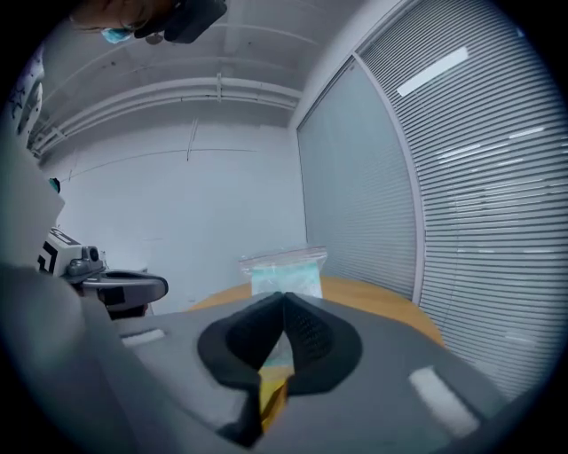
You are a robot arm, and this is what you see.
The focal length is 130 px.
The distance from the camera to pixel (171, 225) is 1.3 m.
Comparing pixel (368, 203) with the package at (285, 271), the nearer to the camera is the package at (285, 271).
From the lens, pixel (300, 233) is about 1.5 m away.
